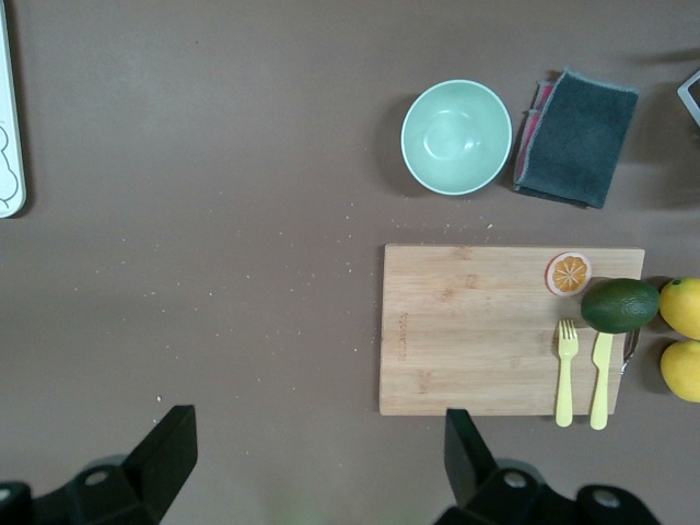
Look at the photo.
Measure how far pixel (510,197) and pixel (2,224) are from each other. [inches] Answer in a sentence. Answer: Pixel (510,197) and pixel (2,224) are 25.0 inches apart.
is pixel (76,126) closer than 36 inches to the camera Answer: yes
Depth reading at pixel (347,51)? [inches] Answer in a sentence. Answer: Pixel (347,51) appears at a camera distance of 18.9 inches.
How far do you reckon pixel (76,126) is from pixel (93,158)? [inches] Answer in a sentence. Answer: The straight-line distance between pixel (76,126) and pixel (93,158) is 1.6 inches.
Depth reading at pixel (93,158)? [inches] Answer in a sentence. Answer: The image puts pixel (93,158) at a depth of 19.9 inches.
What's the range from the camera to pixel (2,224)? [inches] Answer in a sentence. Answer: Pixel (2,224) sits 20.7 inches from the camera.
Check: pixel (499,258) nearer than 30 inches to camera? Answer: yes
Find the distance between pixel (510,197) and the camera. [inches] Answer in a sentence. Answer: In this image, the depth of pixel (510,197) is roughly 20.6 inches.
